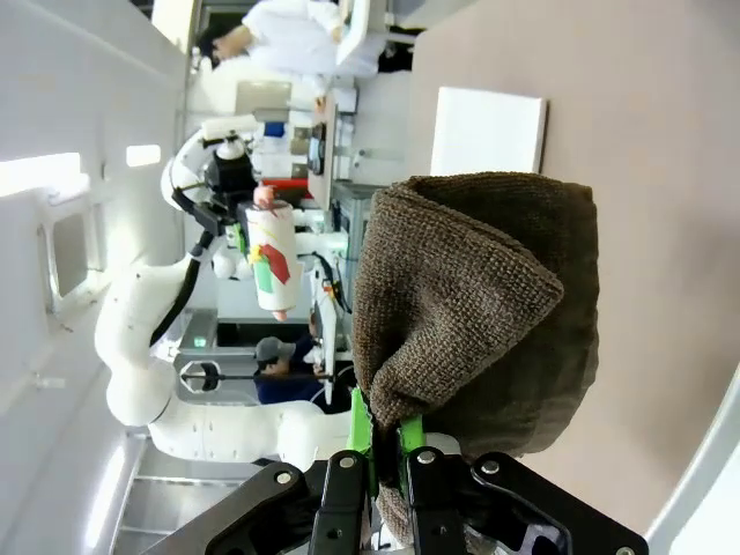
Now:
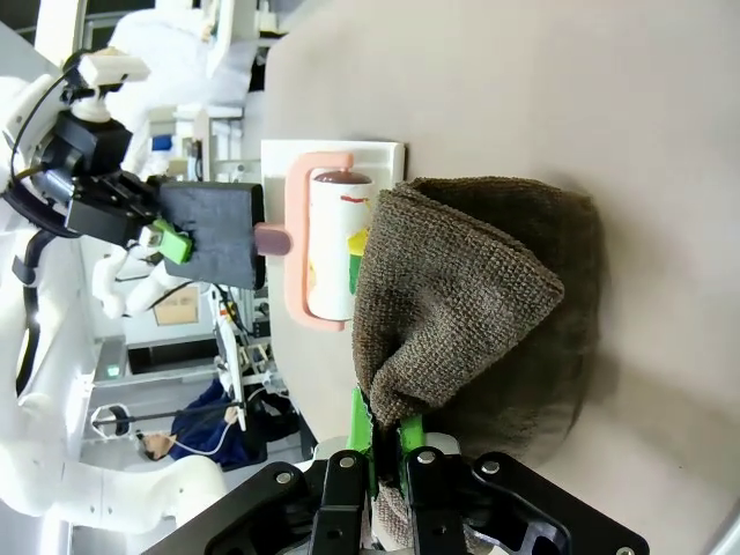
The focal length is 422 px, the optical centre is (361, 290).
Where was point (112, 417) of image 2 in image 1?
[202, 373]
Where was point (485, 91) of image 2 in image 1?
[609, 69]
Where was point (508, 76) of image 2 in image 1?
[624, 58]
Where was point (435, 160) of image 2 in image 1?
[571, 118]
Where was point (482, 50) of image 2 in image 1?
[607, 41]
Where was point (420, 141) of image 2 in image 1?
[559, 106]
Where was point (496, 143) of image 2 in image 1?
[616, 102]
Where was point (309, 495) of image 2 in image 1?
on the gripper
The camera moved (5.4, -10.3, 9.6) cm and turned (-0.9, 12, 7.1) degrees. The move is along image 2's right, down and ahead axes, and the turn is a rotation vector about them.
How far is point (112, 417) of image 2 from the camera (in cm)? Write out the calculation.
In image 1: (202, 373)
Lens distortion: too large to triangulate
Estimated depth ≈ 230.0 cm
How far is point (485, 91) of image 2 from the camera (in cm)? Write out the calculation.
In image 1: (609, 69)
Lens distortion: too large to triangulate
Estimated depth ≈ 23.3 cm
